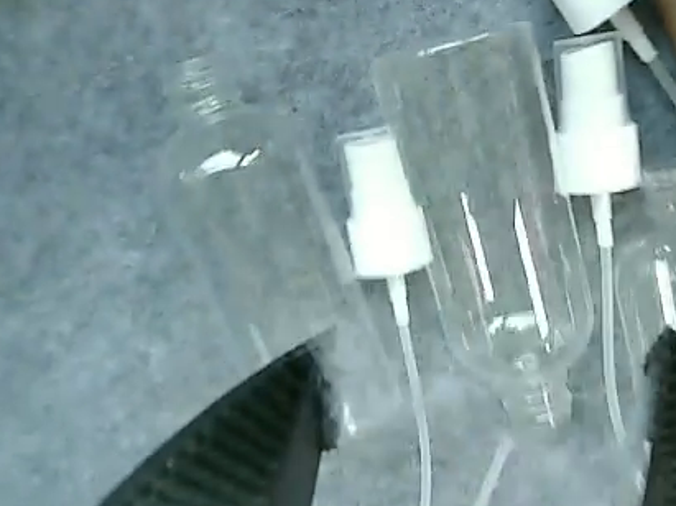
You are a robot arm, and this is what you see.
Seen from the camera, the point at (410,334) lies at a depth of 0.23 m.
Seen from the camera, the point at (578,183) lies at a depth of 0.19 m.
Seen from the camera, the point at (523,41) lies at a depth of 0.20 m.
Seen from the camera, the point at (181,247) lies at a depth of 0.23 m.
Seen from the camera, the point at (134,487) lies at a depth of 0.10 m.
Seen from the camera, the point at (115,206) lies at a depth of 0.23 m.
